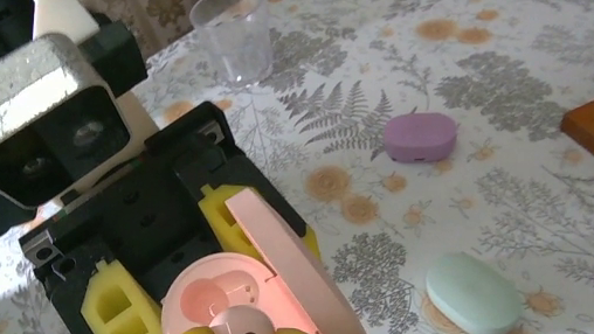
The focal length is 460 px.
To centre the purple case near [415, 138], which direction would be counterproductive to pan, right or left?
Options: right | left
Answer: left
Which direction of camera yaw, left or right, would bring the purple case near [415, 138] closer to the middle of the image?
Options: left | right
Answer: right
